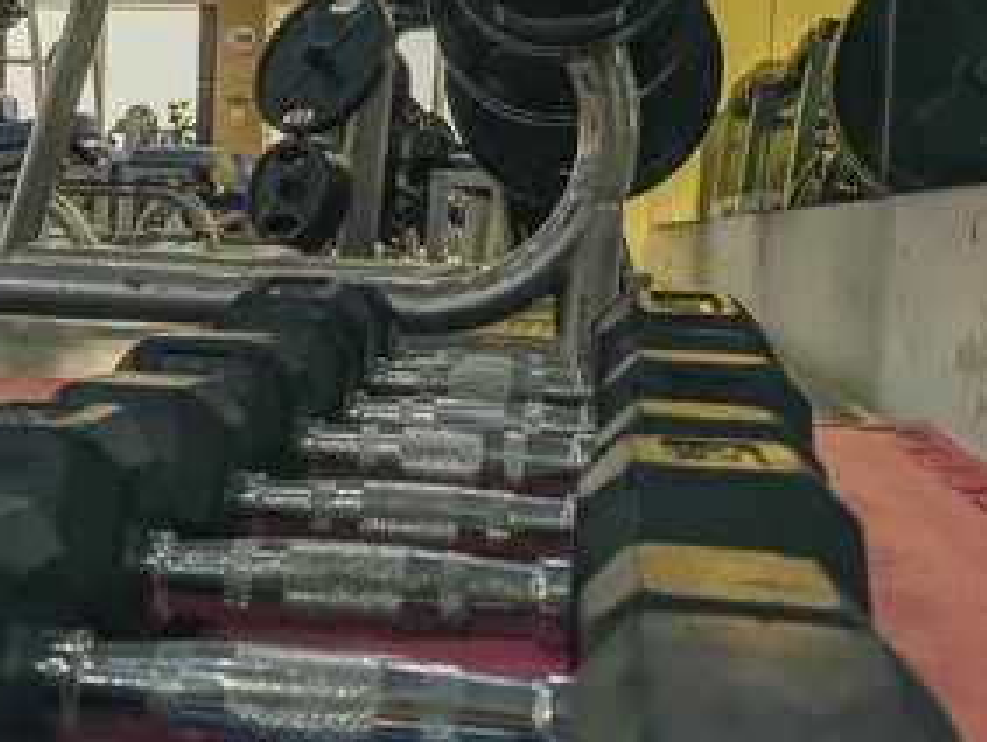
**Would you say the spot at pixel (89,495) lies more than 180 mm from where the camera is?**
Yes

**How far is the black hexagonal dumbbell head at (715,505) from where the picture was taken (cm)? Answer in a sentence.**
From the lens, the black hexagonal dumbbell head at (715,505) is about 40.8 cm away.

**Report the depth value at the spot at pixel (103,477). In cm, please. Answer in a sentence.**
From the viewpoint of this photo, the spot at pixel (103,477) is 44.2 cm away.

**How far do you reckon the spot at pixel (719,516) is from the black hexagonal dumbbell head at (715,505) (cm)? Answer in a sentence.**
A string stretched from the spot at pixel (719,516) to the black hexagonal dumbbell head at (715,505) would measure 0.3 cm.

